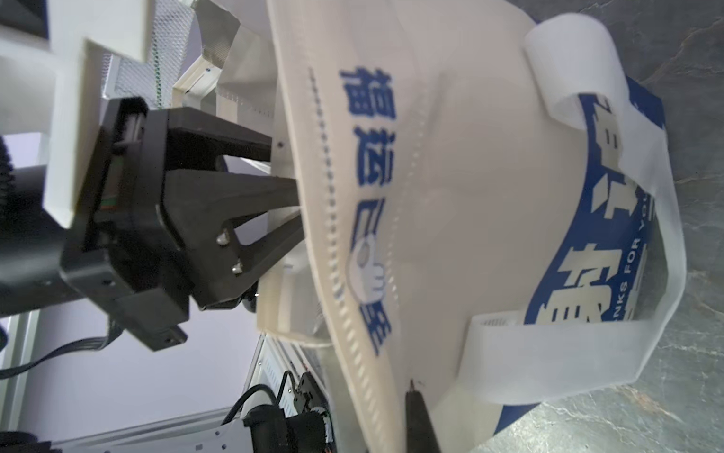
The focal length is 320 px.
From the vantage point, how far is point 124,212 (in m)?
0.127

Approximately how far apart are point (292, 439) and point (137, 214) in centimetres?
48.4

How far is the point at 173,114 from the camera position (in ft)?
0.505

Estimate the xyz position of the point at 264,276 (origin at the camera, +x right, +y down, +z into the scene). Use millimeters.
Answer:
(-48, 24, 169)

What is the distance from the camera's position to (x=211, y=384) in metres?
0.777

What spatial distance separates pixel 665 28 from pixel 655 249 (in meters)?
0.181

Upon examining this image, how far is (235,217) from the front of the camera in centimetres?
14.4

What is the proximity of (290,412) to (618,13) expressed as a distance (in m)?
0.745

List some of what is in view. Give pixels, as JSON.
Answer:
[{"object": "bag", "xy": [459, 201]}]

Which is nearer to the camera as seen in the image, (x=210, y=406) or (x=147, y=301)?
(x=147, y=301)

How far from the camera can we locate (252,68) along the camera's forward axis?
30.8 cm

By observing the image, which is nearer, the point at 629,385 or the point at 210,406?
the point at 629,385

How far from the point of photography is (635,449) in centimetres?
22.8

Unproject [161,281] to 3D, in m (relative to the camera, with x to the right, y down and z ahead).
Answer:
(-0.074, 0.019, 0.130)

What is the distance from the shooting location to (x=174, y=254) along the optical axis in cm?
13.8

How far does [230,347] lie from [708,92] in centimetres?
87.0

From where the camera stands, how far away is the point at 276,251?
0.516 feet

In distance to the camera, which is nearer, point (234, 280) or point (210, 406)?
point (234, 280)
